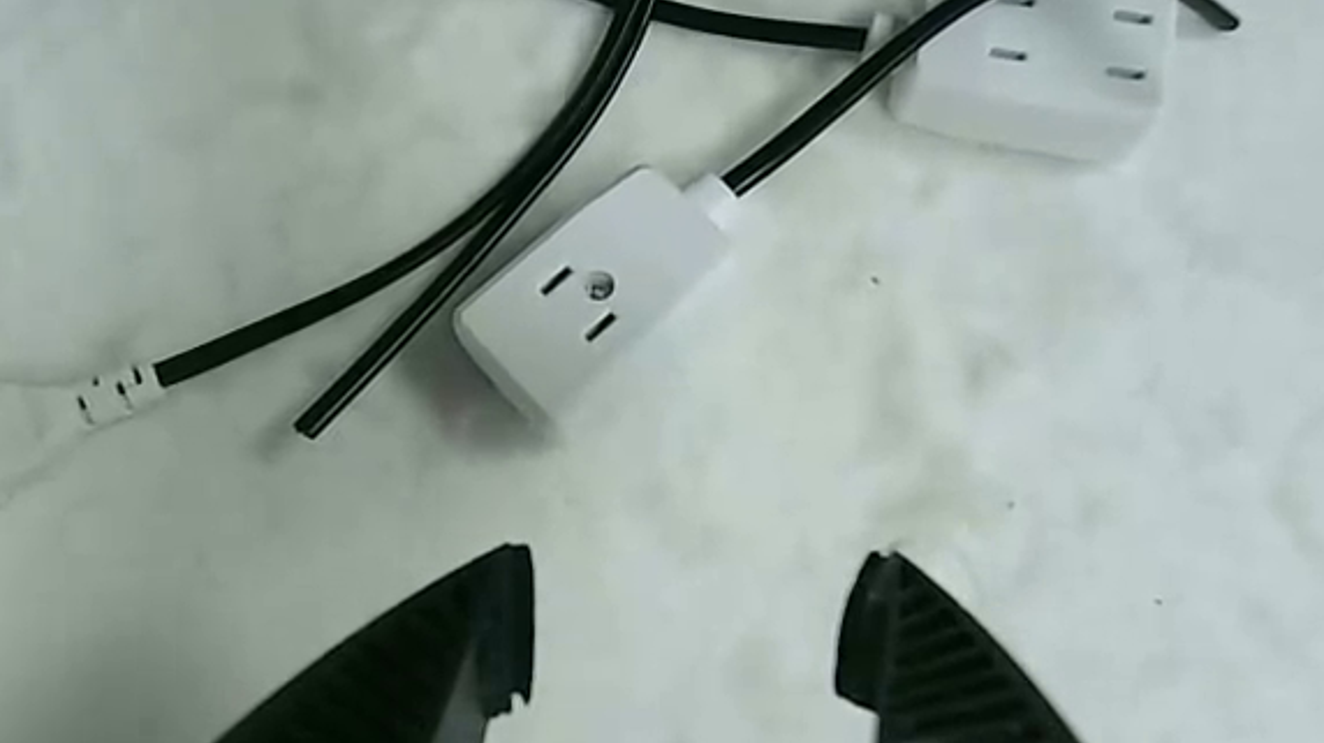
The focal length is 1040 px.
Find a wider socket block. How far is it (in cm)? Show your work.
Pixel: (1047, 61)
Opposite edges: (928, 39), (1163, 79)
Apparent size = √((1163 - 928)² + (79 - 39)²) = 238 px
Actual size ≈ 4.3 cm
Depth = focal length × actual size / apparent size = 1040 × 4.3 / 238 = 18.8 cm
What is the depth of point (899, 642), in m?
0.109
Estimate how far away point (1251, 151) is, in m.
0.215
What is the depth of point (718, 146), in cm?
21.4
